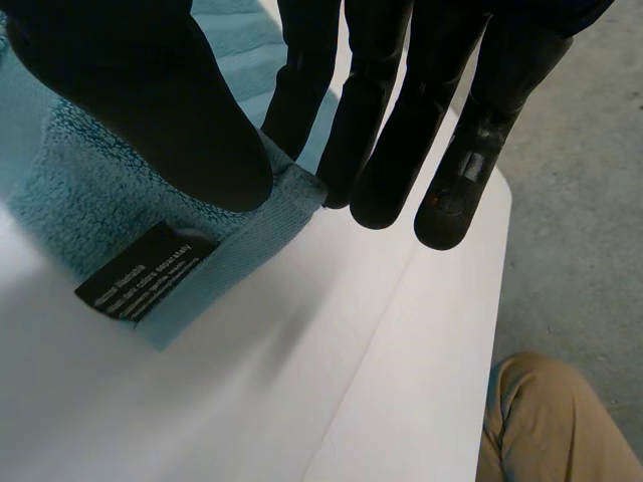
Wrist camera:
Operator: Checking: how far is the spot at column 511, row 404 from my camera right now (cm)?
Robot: 52.1cm
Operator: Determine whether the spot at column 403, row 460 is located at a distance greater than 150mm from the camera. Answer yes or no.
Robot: Yes
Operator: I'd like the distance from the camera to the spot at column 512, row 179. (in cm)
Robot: 69.9cm
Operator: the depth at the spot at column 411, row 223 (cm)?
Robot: 38.3cm
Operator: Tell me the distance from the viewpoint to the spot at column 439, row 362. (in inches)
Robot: 12.8in
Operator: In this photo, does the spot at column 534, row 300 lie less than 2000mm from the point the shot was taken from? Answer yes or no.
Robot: Yes
